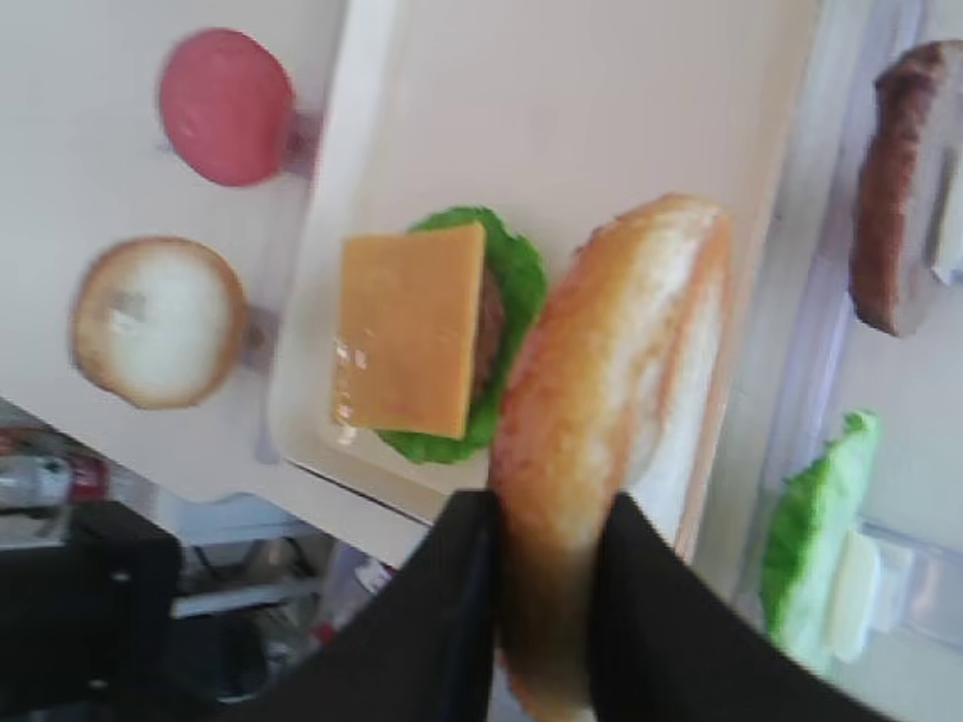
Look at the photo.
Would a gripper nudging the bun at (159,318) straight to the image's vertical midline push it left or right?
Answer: right
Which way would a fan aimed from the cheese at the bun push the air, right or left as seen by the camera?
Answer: left
